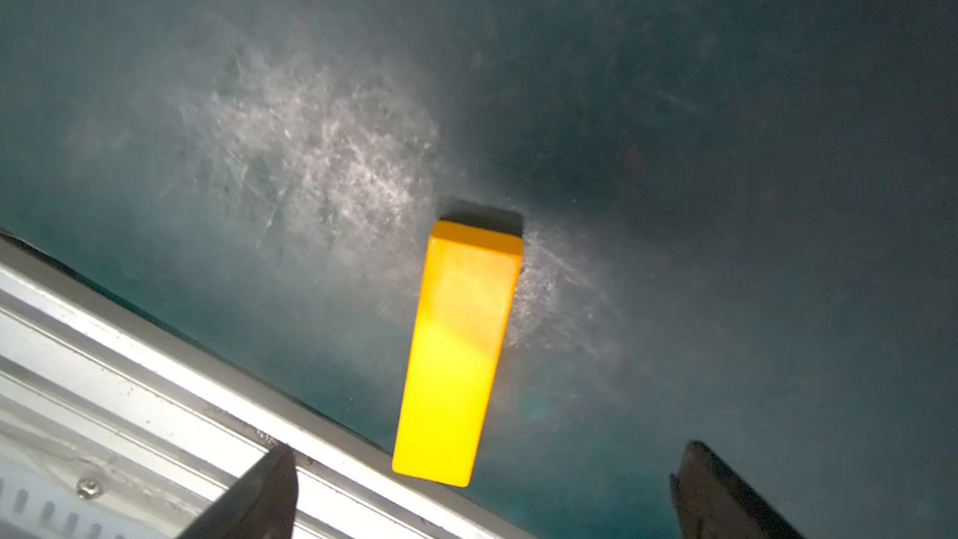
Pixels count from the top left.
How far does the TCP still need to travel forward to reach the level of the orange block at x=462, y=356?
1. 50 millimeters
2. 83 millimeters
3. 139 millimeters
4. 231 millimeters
1. 50 millimeters

